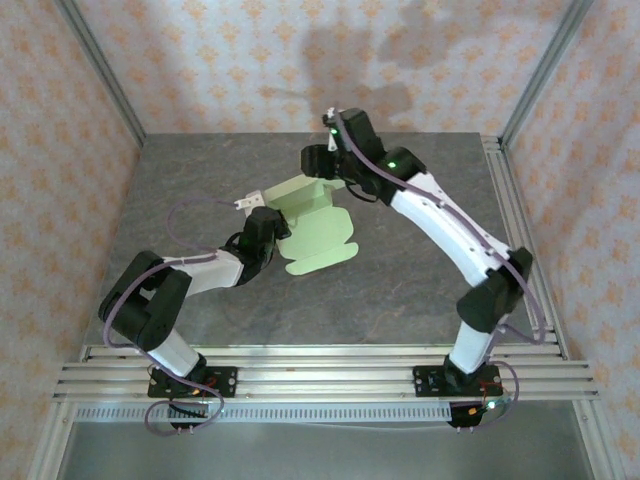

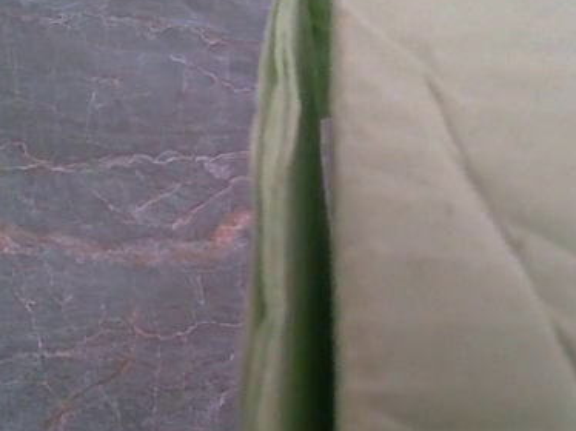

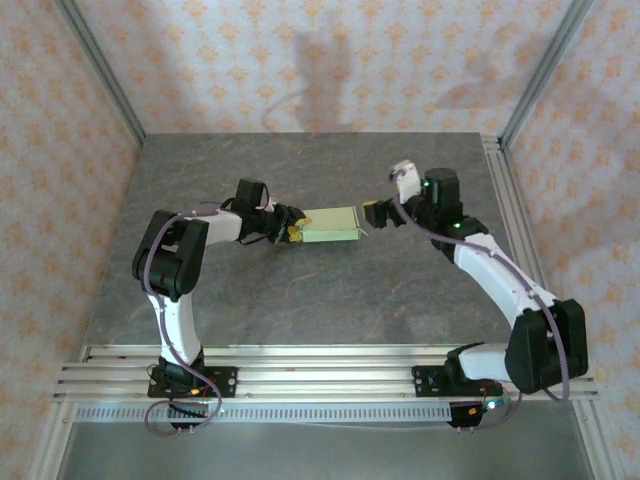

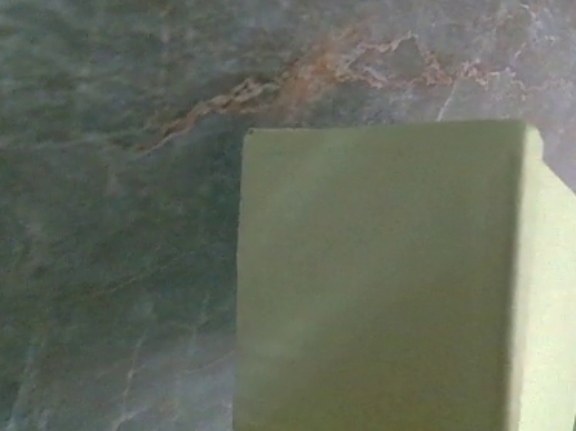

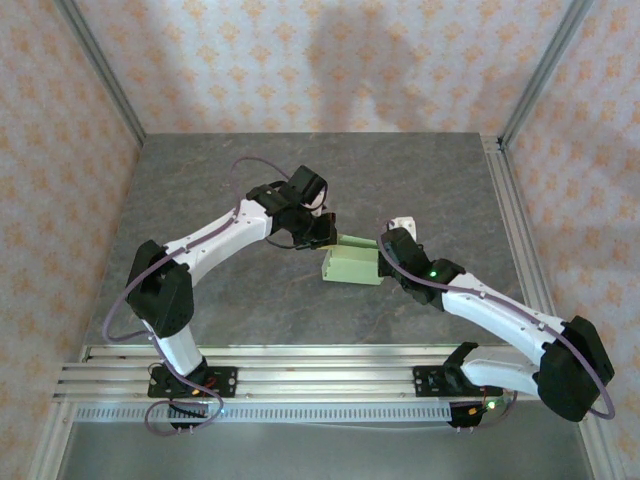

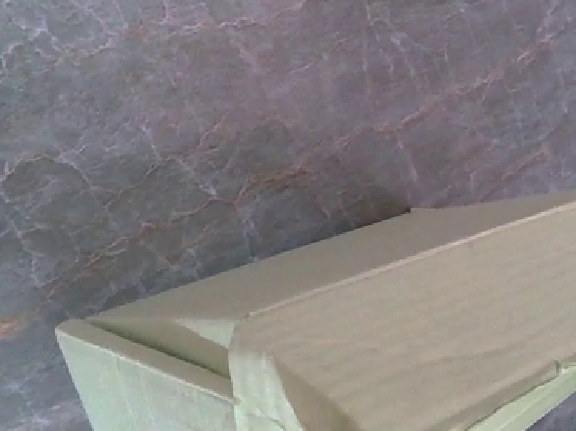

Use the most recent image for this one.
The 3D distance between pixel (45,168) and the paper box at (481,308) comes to 0.144 metres.
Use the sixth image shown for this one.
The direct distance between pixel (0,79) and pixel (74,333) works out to 0.077 metres.
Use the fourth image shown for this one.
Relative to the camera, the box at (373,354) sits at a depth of 0.070 metres.
